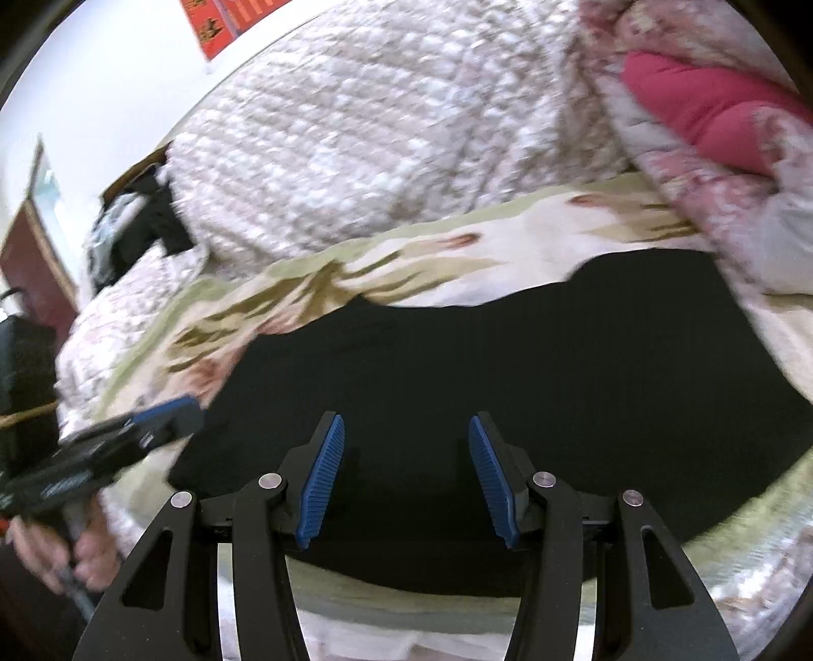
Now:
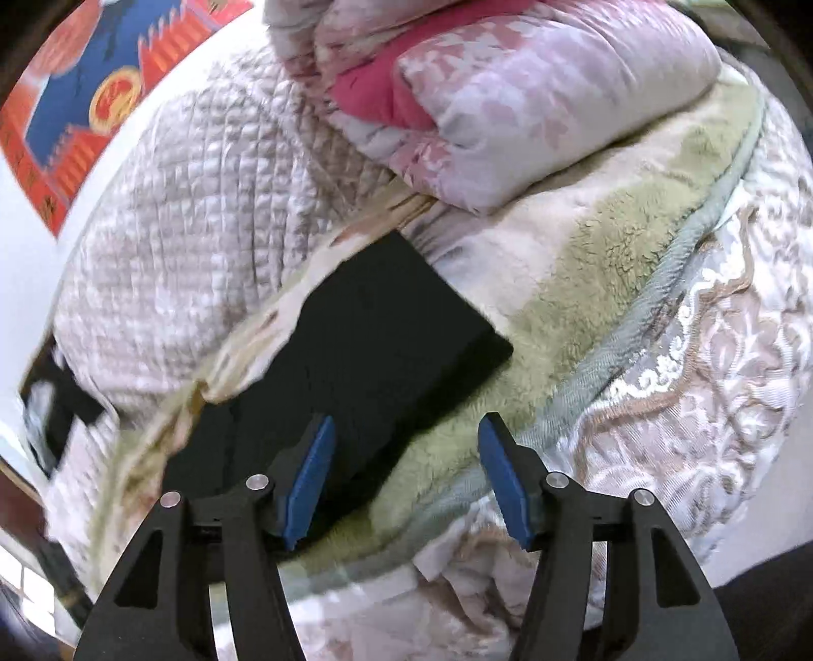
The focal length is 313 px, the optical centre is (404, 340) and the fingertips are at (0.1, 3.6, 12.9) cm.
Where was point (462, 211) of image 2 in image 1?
[736, 269]
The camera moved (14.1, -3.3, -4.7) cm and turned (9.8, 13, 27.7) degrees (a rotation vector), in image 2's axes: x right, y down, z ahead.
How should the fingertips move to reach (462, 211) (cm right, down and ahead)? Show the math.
Match in image 1: (736, 269)
Lens distortion: too large to triangulate
Depth by eye ≈ 27.2 cm
Right of the camera ≈ 5.4 cm
Down from the camera ≈ -12.1 cm
Offset = (right, down, depth) - fingertips = (5.4, -12.1, 27.2) - (0.1, 3.6, 12.9) = (5.3, -15.7, 14.3) cm
If I closed now, would that point be between the fingertips? no
